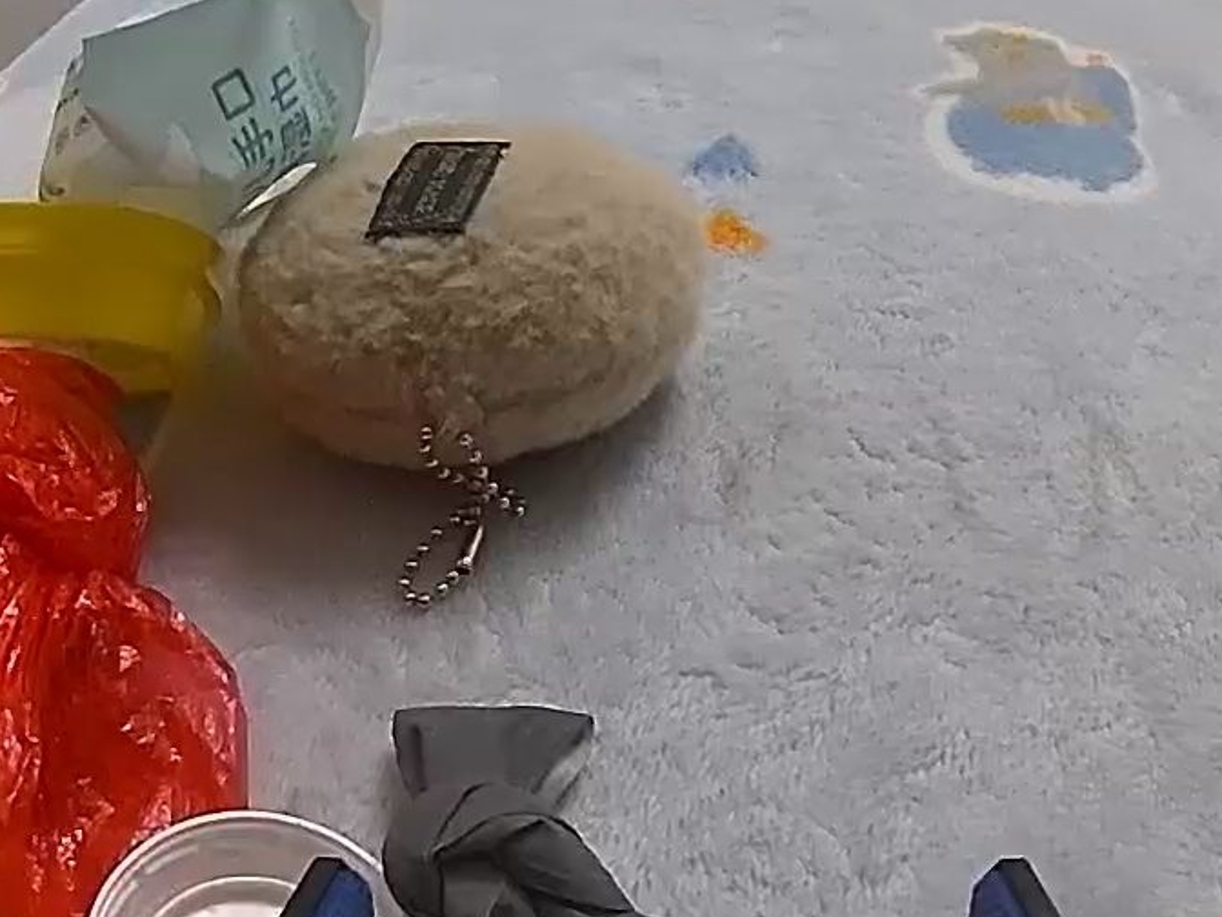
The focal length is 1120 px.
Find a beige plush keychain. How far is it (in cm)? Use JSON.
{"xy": [457, 301], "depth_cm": 14.8}
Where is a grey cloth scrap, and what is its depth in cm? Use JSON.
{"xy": [486, 866], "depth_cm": 12.4}
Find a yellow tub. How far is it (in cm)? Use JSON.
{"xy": [102, 284], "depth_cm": 14.6}
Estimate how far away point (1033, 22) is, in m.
0.27
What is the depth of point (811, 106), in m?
0.24
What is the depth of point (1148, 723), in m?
0.14
